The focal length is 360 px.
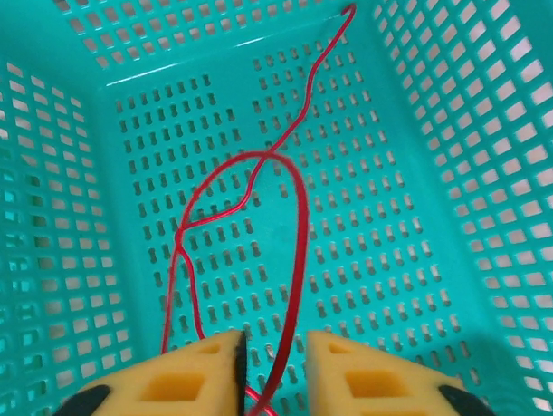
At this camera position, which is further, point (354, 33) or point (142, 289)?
point (354, 33)

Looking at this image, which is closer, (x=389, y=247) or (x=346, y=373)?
(x=346, y=373)

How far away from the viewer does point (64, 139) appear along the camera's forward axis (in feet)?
0.688

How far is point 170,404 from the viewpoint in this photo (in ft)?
0.192

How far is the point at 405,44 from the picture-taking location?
0.214 meters

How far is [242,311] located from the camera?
214 mm

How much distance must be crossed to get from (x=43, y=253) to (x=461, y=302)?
0.222 m

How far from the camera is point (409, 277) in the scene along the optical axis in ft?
0.695

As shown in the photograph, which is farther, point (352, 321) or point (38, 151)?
point (352, 321)

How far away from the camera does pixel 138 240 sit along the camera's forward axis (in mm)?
223

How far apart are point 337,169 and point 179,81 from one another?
0.408 ft

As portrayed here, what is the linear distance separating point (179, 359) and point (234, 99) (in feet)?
0.651

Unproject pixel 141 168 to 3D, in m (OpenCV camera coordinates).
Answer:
(-0.089, -0.026, 0.234)

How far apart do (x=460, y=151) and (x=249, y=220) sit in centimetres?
12.8

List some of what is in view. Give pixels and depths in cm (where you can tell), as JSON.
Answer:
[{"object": "basket", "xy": [66, 173], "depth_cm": 19.6}, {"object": "red cable", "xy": [300, 219]}]

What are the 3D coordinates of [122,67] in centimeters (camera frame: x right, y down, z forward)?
(-10.3, -9.4, 23.7)

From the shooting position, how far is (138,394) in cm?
6.3

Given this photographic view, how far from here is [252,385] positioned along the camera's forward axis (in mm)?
203
